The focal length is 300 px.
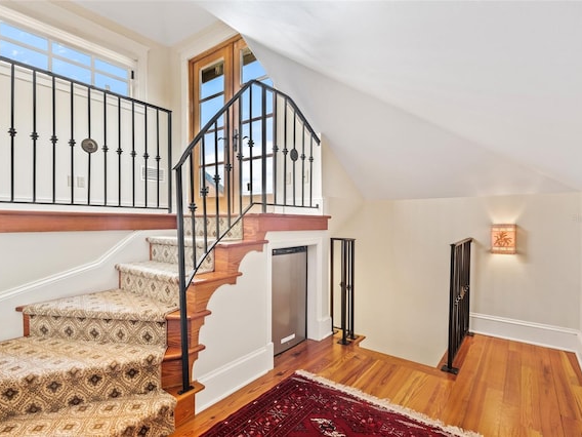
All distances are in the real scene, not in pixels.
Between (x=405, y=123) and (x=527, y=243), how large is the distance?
1.78 metres

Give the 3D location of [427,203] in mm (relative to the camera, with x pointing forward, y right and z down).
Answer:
(3507, 1560, -169)

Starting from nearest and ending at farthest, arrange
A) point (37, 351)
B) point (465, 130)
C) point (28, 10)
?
point (37, 351), point (465, 130), point (28, 10)

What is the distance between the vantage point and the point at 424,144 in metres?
2.54

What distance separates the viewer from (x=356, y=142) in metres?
2.84

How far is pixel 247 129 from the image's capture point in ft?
11.6

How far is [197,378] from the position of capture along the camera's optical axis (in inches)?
69.8

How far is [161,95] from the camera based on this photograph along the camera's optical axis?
3.97 meters

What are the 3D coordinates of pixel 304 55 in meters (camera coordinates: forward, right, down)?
(2.01, 0.09, -1.08)

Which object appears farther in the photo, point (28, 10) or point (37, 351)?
point (28, 10)

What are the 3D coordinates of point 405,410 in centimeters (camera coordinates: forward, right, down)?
(181, 67, 114)

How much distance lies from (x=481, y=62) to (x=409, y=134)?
1364mm

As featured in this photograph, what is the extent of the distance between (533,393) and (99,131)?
14.6ft

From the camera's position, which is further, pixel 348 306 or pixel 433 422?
pixel 348 306

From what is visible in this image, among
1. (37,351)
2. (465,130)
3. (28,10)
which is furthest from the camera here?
(28,10)

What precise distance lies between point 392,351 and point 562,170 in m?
2.58

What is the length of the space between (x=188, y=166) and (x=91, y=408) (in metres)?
3.09

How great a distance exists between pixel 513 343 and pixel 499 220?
3.86 ft

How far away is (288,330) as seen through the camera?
104 inches

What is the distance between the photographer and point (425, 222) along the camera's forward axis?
353 centimetres

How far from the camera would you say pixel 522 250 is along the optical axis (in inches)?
118

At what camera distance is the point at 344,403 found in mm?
1866

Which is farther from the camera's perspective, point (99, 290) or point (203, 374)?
point (99, 290)
